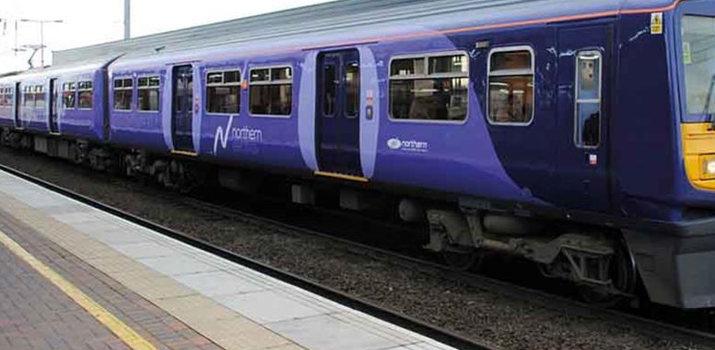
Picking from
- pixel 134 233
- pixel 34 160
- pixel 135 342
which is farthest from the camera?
pixel 34 160

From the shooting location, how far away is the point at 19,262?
26.1 feet

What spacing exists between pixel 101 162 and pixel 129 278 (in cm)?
1245

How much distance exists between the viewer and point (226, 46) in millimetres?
12631

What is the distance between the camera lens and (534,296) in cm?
744

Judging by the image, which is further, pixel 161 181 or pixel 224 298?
pixel 161 181

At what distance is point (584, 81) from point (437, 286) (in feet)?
9.60

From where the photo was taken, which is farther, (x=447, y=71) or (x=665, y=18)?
(x=447, y=71)

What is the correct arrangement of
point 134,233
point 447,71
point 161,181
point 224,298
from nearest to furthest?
point 224,298 → point 447,71 → point 134,233 → point 161,181

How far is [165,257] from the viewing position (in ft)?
27.9

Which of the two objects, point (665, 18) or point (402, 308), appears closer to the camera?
point (665, 18)

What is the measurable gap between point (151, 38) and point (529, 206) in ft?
89.1

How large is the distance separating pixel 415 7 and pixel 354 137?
1.80 metres

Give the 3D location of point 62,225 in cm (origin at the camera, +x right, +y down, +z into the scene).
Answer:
(-419, 72, 1057)

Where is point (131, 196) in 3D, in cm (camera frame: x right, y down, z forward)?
(-473, 45, 1555)

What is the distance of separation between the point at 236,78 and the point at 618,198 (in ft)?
24.6

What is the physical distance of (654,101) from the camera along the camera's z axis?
5.87 meters

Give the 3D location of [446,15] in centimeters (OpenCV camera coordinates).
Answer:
(100, -179, 818)

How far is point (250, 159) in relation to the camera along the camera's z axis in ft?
38.6

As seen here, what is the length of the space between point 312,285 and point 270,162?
4014mm

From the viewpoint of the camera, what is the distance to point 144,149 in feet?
52.1

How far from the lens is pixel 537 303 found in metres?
7.33

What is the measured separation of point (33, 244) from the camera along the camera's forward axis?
29.4 feet
